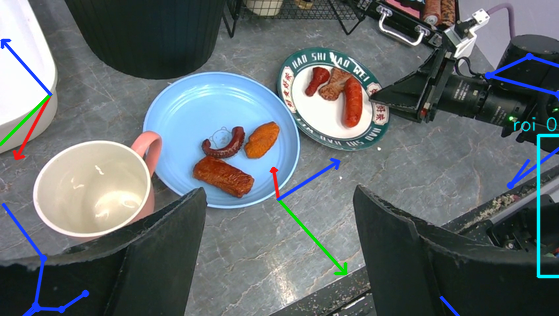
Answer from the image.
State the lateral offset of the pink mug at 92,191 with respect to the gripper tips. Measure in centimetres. 18.7 centimetres left
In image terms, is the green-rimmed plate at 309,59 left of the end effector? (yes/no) no
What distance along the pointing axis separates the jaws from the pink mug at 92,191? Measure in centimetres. 7.4 centimetres
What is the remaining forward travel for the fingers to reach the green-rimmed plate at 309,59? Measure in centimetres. 36.4 centimetres
